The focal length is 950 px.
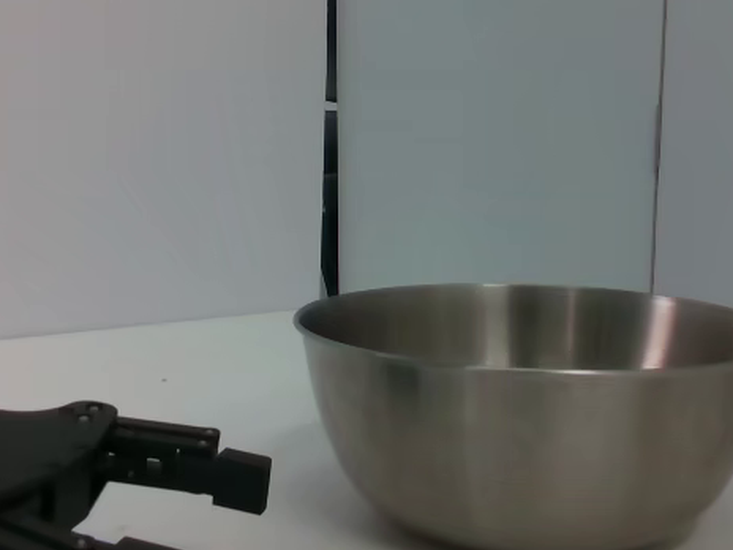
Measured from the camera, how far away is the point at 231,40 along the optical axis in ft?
2.899

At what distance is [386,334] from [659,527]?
0.623ft

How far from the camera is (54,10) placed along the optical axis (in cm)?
79.5

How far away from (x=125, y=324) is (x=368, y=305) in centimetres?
43.7

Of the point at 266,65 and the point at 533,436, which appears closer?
the point at 533,436

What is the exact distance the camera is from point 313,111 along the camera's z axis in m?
0.945

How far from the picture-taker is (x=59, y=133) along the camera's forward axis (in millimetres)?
818

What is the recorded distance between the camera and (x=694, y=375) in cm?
35.1

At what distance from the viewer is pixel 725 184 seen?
61.7cm

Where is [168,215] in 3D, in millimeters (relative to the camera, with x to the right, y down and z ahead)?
(-180, -54, 886)

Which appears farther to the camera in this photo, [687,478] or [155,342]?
[155,342]

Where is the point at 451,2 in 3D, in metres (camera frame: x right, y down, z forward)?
(0.071, -0.229, 0.794)

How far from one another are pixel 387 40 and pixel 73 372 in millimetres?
395

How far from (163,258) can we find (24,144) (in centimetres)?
15.7

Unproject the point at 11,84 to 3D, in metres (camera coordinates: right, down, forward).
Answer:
(-0.284, -0.153, 0.790)

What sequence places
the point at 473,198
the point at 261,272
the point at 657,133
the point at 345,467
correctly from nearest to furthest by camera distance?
1. the point at 345,467
2. the point at 657,133
3. the point at 473,198
4. the point at 261,272

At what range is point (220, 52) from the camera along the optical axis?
88.0cm

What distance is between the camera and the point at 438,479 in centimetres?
37.8

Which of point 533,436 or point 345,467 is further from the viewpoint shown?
point 345,467

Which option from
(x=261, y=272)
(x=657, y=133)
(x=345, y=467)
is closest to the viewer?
(x=345, y=467)

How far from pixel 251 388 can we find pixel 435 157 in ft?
0.912

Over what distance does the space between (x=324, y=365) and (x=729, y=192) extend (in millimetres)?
342

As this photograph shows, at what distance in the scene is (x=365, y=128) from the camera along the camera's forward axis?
0.911 metres
